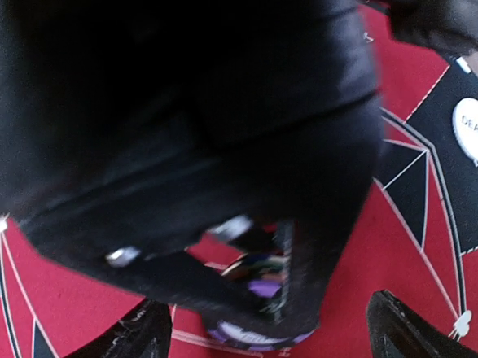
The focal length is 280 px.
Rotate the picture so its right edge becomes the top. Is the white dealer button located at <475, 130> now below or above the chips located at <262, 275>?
above

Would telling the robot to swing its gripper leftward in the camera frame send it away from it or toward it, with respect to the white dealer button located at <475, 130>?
away from it

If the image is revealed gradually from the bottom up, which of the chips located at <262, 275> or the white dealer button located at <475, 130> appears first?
the chips

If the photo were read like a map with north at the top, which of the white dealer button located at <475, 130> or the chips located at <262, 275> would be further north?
the white dealer button

